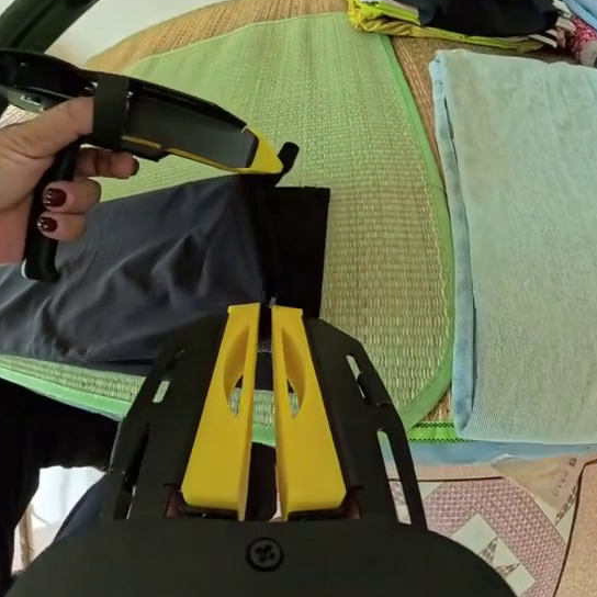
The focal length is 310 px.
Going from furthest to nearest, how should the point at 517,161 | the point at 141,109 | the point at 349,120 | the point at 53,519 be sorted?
the point at 53,519, the point at 349,120, the point at 517,161, the point at 141,109

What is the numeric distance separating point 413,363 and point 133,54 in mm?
775

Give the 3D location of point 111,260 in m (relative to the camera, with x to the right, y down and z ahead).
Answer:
(-0.171, -0.037, 0.248)

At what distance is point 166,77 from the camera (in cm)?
39.2

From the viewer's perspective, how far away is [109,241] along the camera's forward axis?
25.8 cm

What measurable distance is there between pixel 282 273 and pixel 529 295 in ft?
0.503

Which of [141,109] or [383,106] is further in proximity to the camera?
[383,106]

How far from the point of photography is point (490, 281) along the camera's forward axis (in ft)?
0.515

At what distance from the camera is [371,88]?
0.919ft

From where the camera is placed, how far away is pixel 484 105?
7.91 inches

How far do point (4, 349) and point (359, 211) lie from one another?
38.1 centimetres

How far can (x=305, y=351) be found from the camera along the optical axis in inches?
3.76

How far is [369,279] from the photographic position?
0.200 m

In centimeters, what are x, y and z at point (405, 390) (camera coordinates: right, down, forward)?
(6.3, 5.2, 16.9)

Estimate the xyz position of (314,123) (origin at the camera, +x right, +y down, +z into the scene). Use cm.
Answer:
(1.8, -16.9, 27.2)

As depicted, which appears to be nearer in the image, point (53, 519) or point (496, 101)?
point (496, 101)

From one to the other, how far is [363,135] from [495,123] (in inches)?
4.46

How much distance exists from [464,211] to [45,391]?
1.235 ft

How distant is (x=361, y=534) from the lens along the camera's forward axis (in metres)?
0.046

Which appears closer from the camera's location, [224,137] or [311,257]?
[224,137]

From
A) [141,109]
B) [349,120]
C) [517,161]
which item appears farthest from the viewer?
[349,120]

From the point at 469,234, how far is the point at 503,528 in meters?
0.647

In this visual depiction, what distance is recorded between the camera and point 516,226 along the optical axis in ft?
0.541
